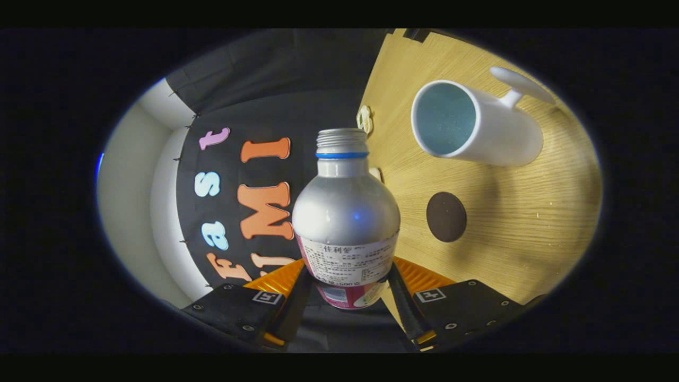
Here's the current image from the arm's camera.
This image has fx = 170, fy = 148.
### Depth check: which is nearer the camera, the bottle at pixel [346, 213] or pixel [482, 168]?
bottle at pixel [346, 213]

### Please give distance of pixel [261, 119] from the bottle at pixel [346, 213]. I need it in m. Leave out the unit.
0.76

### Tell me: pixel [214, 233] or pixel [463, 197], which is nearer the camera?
pixel [463, 197]

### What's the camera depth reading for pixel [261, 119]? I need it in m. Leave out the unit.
0.62

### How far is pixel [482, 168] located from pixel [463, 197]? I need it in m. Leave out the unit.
0.04

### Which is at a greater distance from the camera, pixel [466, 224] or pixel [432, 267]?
pixel [432, 267]

